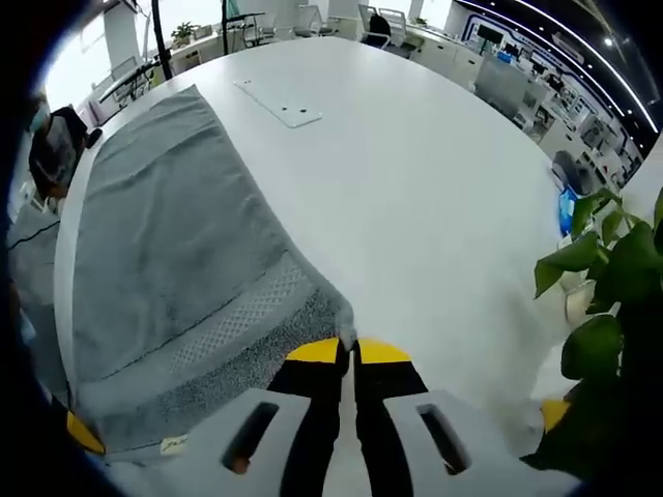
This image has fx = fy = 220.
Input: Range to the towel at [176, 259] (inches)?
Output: 5.6 in
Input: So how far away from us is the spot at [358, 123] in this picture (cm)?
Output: 29.7 cm
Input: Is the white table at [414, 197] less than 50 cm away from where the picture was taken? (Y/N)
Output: Y
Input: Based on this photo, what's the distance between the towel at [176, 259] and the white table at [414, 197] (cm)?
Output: 24.6 cm
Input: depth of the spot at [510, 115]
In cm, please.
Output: 127.1 cm
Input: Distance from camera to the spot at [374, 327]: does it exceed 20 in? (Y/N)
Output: N
